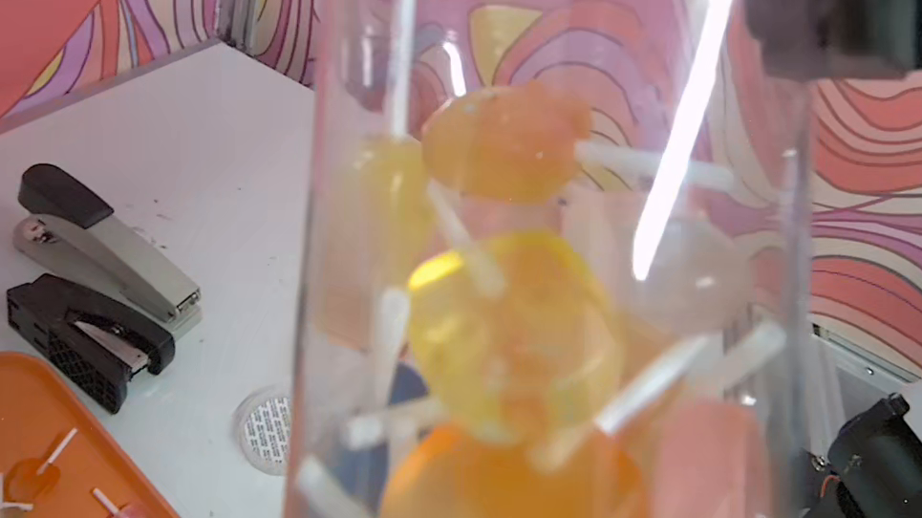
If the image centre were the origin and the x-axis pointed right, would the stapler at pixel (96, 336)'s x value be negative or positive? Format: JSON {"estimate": "negative"}
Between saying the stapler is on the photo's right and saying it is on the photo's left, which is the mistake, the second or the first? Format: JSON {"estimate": "the first"}
